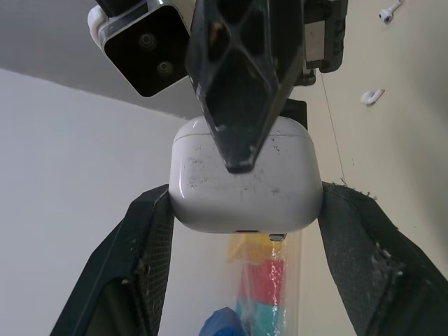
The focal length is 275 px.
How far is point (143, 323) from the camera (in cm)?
6.4
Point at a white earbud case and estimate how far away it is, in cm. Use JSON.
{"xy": [202, 189], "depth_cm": 8.9}
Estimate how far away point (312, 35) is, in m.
0.113
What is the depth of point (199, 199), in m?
0.089
